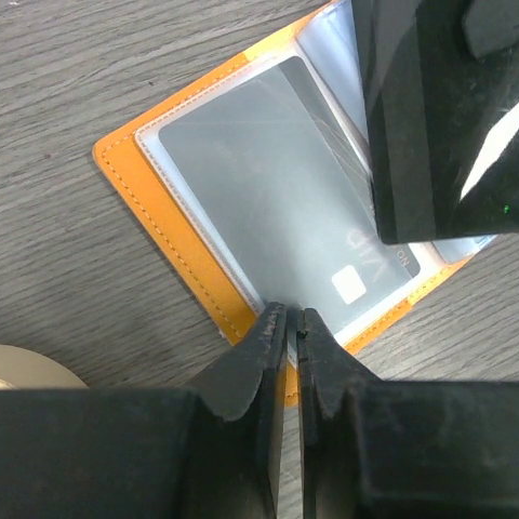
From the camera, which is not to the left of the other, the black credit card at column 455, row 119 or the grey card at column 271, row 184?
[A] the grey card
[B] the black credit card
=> [B] the black credit card
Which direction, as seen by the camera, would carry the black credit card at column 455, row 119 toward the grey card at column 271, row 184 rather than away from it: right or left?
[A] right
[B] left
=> [B] left
